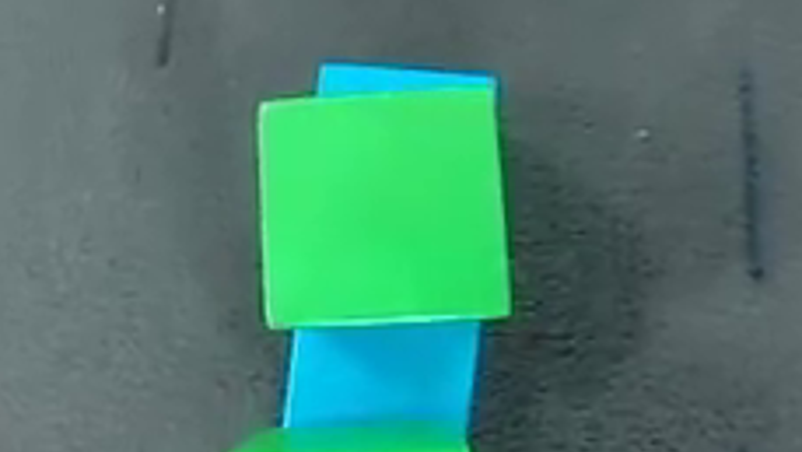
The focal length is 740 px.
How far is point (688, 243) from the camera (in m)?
0.141
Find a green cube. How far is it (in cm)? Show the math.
Location: (379, 183)
Opposite edges: (260, 214), (501, 201)
Size in pixels = √((501 - 260)² + (214 - 201)²) = 241 px
True size ≈ 3.0 cm
Distance from the camera = focal length × true size / size in pixels = 740 × 3.0 / 241 = 9.2 cm
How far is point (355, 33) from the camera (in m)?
0.153
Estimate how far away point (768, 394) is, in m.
0.136
